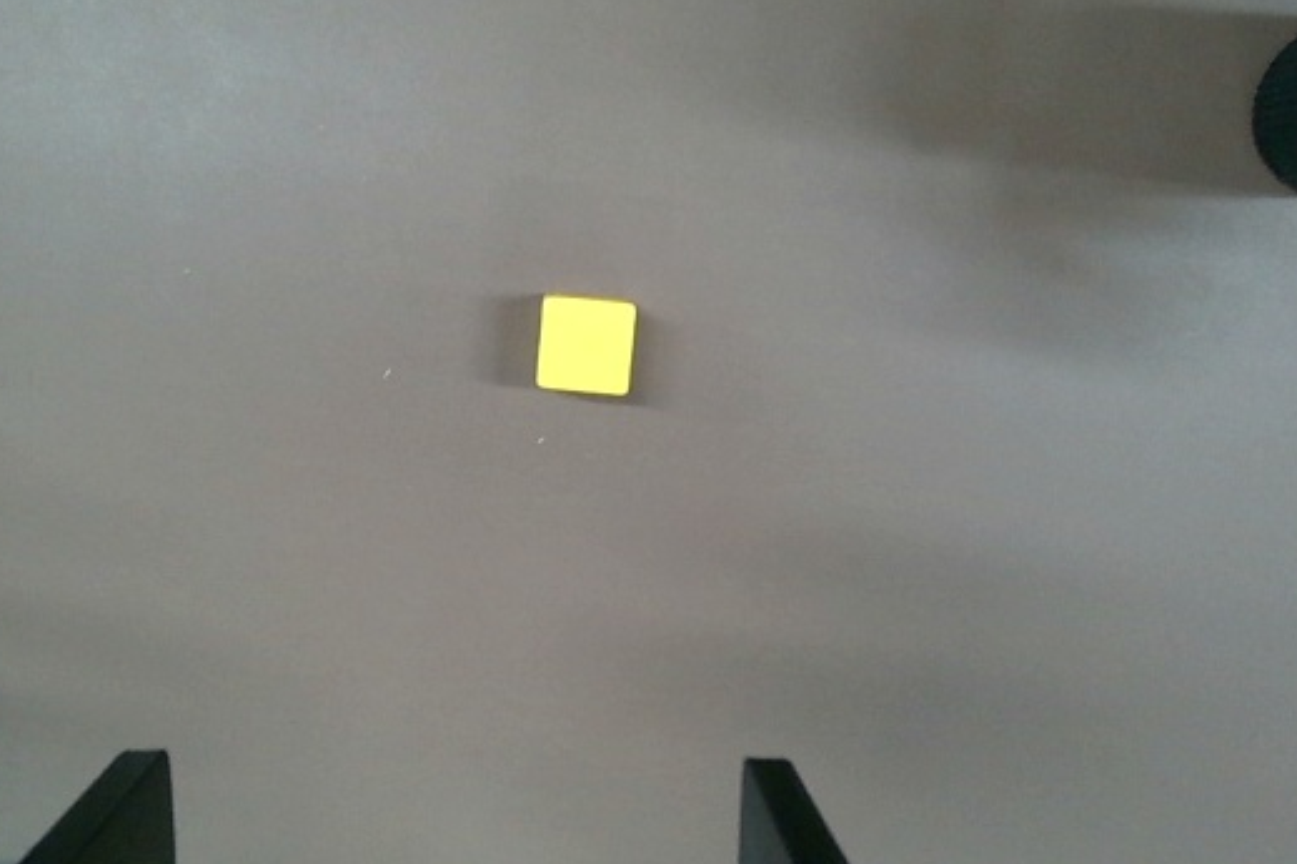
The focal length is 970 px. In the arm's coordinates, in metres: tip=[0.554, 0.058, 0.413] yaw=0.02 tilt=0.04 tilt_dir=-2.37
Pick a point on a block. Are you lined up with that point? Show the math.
Block: pixel (589, 344)
Spot straight below the gripper: (526, 427)
Gap right in the picture ≈ 0.036 m
Gap up in the picture ≈ 0.052 m
Picture right, in the arm's axes = (cos(yaw), sin(yaw)) = (cos(0.02), sin(0.02)) = (1.000, 0.020)
Picture up, in the arm's axes = (-sin(yaw), cos(yaw)) = (-0.020, 1.000)
Move = gap right * picture right + gap up * picture up = 0.036 * (1.000, 0.020) + 0.052 * (-0.020, 1.000) = (0.035, 0.053) m
New position = tip + move = (0.554, 0.058) + (0.035, 0.053) = (0.589, 0.111) m
Distance to move = sqrt(0.035^2 + 0.053^2) = 0.064 m
Lined up (within 0.02 m)? 0.064 >= 0.02, so no
